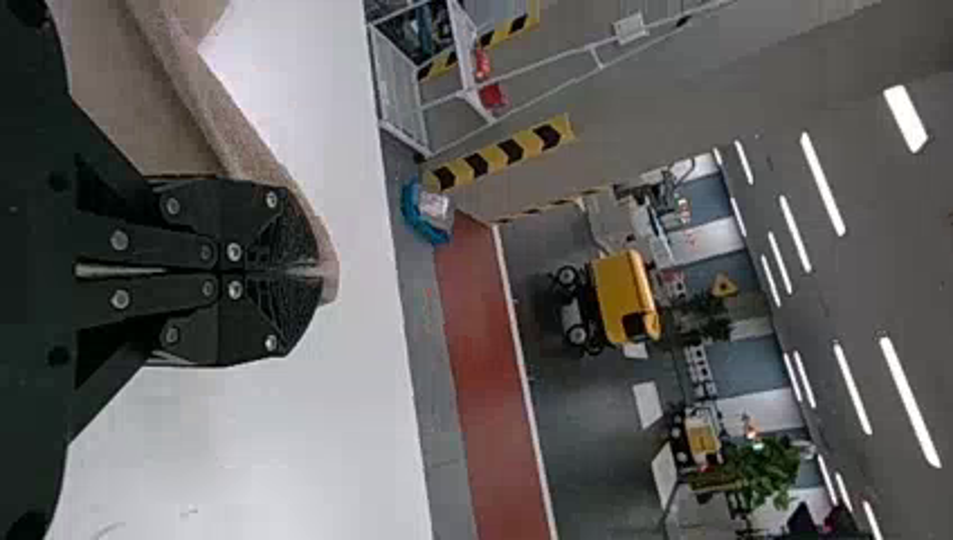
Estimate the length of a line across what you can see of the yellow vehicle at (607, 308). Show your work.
Physical span ≈ 75.1 cm
Opposite edges: (595, 259), (617, 346)
Span in pixels = sqrt((617 - 595)^2 + (346 - 259)^2) = 90 px
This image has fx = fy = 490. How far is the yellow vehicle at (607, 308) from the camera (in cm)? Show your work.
Depth = focal length * physical span / span in pixels = 490 * 75.1 / 90 = 408.9 cm
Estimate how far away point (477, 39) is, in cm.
247.6
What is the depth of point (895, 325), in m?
4.735
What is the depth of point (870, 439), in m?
6.844
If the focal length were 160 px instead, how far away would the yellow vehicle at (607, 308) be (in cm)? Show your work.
Depth = focal length * physical span / span in pixels = 160 * 75.1 / 90 = 133.5 cm
